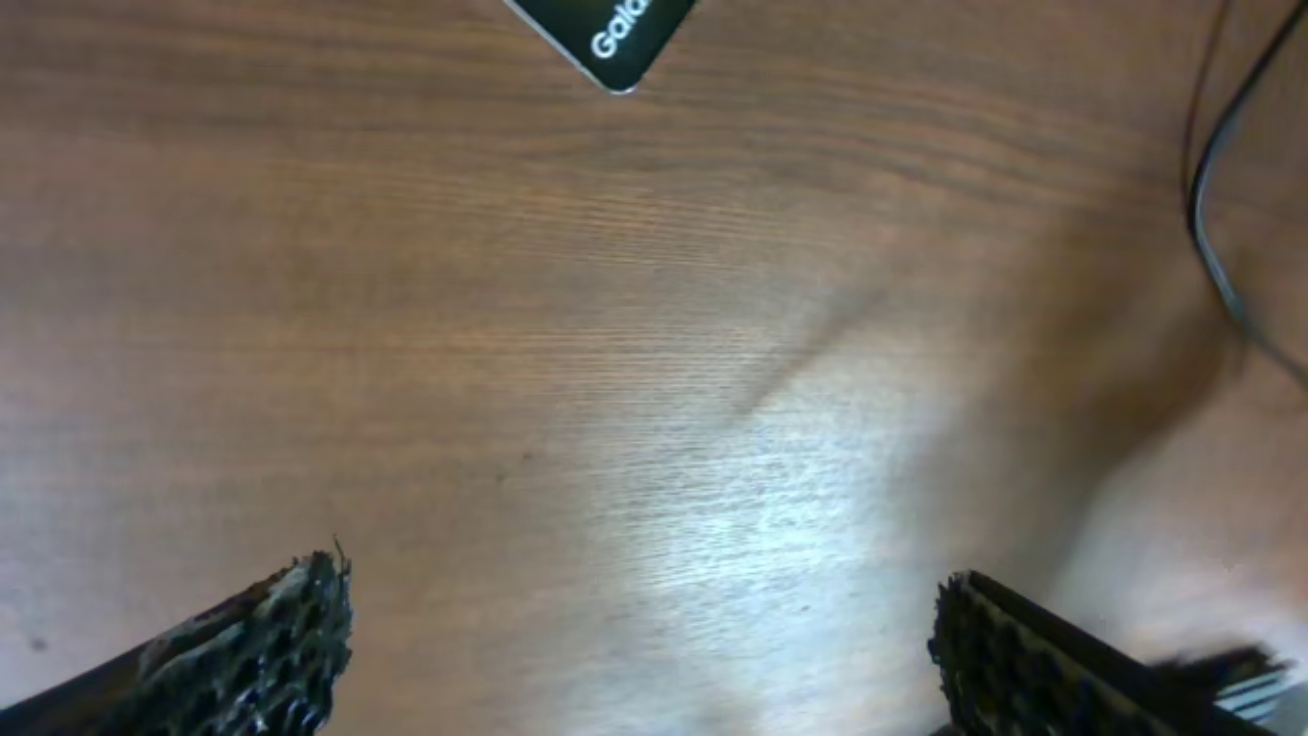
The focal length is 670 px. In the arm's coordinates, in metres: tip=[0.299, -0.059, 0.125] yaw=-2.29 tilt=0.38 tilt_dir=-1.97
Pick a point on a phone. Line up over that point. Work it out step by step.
Phone: at (610, 33)
Going straight down, the gripper lands at: (501, 339)
Offset right in the image ≈ 0.037 m
Offset up in the image ≈ 0.092 m
Image right, in the arm's axes = (cos(yaw), sin(yaw)) = (cos(-2.29), sin(-2.29)) = (-0.659, -0.752)
Image up, in the arm's axes = (-sin(yaw), cos(yaw)) = (0.752, -0.659)
Move = offset right * image right + offset up * image up = 0.037 * (-0.659, -0.752) + 0.092 * (0.752, -0.659) = (0.045, -0.088) m
New position = tip + move = (0.299, -0.059) + (0.045, -0.088) = (0.344, -0.147) m
Distance to move = sqrt(0.045^2 + (-0.088)^2) = 0.099 m
Lined up to begin with (within 0.02 m)? 0.099 >= 0.02, so no
